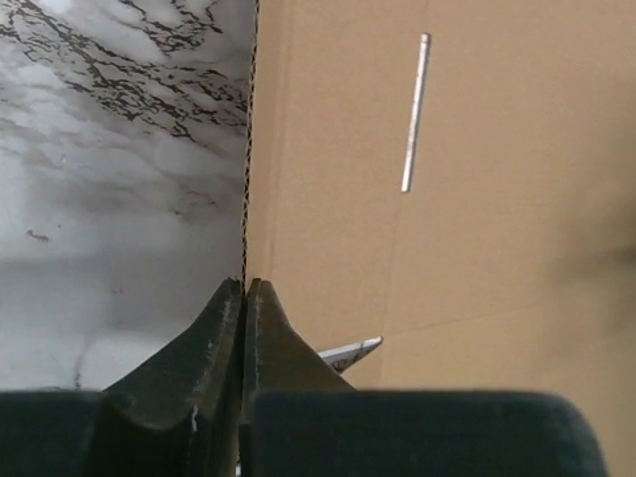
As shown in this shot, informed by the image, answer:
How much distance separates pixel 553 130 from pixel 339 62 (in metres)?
0.128

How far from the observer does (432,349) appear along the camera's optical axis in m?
0.261

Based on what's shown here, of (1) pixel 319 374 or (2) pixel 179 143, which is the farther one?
(2) pixel 179 143

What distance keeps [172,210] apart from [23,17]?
6.6 cm

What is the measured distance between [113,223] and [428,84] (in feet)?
0.421

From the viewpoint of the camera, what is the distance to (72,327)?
16.3 cm

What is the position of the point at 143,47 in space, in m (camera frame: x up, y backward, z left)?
(0.053, -0.155, 0.049)

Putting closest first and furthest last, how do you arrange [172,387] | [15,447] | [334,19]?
[15,447], [172,387], [334,19]

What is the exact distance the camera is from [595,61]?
277 millimetres

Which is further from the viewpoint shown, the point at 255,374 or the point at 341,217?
the point at 341,217

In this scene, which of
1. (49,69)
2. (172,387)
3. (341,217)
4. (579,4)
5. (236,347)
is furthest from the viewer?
(579,4)

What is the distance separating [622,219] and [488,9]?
0.528 ft

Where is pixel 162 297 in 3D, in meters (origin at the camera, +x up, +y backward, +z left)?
(-0.018, -0.178, 0.049)

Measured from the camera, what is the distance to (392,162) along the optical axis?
0.719ft

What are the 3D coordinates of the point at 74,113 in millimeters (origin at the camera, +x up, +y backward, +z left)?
(34, -148, 65)

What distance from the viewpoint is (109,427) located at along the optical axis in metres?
0.035

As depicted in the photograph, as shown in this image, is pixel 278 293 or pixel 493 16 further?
pixel 493 16

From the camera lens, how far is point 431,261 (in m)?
0.246

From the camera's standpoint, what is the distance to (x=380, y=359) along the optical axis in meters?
0.243

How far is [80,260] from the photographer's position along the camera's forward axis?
159mm

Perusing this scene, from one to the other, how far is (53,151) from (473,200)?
17.2 cm

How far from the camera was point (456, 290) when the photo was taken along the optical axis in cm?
26.0

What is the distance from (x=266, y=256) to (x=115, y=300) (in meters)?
0.052
